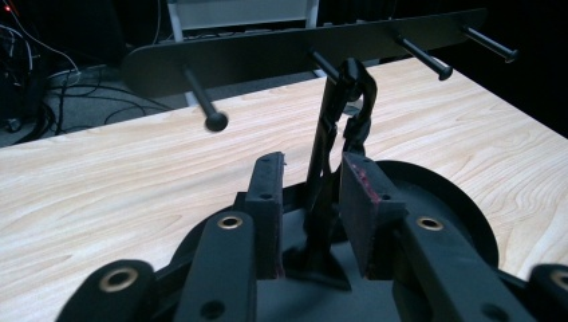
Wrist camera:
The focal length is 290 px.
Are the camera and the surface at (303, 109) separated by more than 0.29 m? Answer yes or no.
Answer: Yes.
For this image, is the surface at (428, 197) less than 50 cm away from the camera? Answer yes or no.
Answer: Yes.
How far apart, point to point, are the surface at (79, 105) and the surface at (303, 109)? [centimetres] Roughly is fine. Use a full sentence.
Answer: distance from the surface at (79, 105) to the surface at (303, 109) is roughly 143 cm
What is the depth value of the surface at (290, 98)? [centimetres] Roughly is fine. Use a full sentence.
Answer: The surface at (290, 98) appears at a camera distance of 44 cm.
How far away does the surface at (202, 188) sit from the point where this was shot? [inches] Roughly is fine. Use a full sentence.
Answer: Measured from the camera, the surface at (202, 188) is 13 in away.
